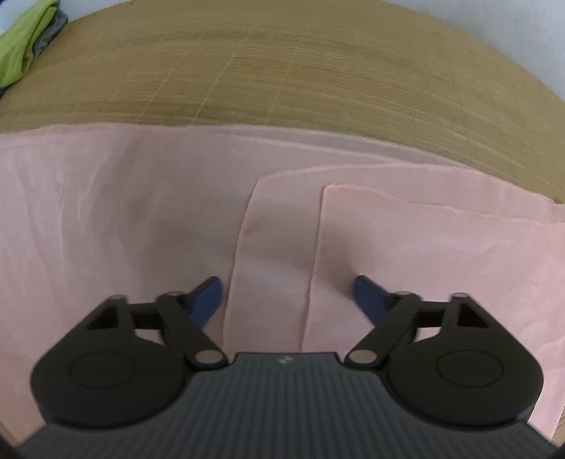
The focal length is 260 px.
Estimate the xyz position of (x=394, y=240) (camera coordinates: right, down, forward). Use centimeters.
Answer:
(6.6, 0.2, 15.4)

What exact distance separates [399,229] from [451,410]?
0.426 ft

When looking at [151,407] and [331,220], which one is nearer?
[151,407]

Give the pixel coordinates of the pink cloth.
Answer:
(105, 211)

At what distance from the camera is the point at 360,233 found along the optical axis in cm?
15.5

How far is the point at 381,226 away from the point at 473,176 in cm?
9.5

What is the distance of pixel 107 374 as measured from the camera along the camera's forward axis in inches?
1.76

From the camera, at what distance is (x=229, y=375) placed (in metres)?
0.05

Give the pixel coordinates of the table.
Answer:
(282, 77)

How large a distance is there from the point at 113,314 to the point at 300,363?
67 millimetres

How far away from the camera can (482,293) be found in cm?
14.3

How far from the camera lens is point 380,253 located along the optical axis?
0.15 metres

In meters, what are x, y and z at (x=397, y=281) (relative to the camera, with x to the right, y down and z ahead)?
(0.067, 0.027, 0.149)

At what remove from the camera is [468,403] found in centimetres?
3.7

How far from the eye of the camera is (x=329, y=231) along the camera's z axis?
155mm

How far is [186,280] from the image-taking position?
152mm

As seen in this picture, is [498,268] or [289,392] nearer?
[289,392]

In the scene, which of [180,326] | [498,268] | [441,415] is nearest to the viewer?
[441,415]

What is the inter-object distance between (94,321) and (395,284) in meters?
0.15
